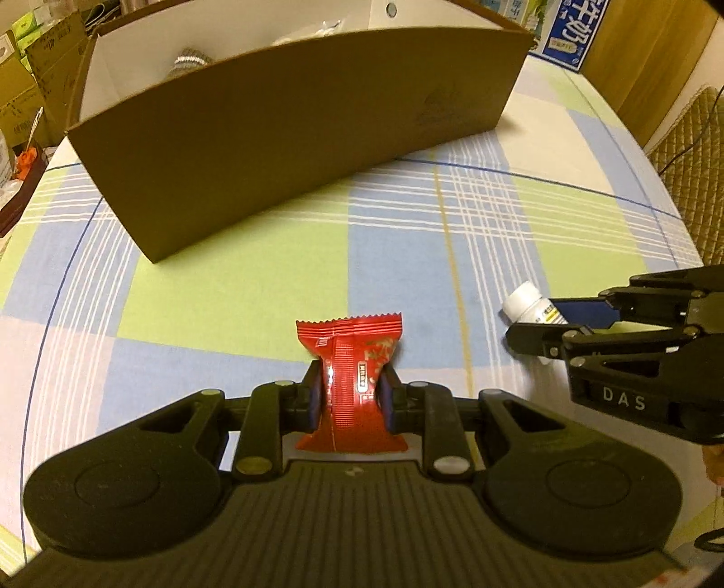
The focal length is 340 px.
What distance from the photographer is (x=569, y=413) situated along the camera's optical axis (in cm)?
17.3

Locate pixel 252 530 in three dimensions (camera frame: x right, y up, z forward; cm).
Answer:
(-1.6, -3.9, 4.2)

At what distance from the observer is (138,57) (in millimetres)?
241

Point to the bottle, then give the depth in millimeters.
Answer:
(524, 301), 179 millimeters

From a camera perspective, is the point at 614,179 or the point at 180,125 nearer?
the point at 180,125

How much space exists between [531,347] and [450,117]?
195mm

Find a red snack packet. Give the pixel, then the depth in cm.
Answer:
[348, 344], 14.7 cm

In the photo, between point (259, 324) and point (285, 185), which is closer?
point (259, 324)

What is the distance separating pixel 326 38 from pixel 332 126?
0.210 ft

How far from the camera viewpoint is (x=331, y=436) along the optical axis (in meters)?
0.130

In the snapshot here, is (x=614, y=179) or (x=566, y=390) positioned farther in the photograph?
(x=614, y=179)

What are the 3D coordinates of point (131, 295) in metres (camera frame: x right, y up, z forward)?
(-0.148, -0.006, 0.190)

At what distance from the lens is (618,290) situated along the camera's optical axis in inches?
5.80

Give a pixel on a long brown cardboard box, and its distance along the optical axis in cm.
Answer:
(294,149), 19.5 cm

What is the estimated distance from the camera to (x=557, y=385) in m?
0.183

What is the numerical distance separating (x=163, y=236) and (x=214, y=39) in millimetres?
264

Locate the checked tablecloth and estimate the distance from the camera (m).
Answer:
(226, 281), 0.201 m

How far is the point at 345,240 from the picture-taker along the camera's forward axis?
22.2 cm

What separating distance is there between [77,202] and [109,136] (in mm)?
177

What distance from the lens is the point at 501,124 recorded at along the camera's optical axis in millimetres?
309

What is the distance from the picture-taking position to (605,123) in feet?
1.187
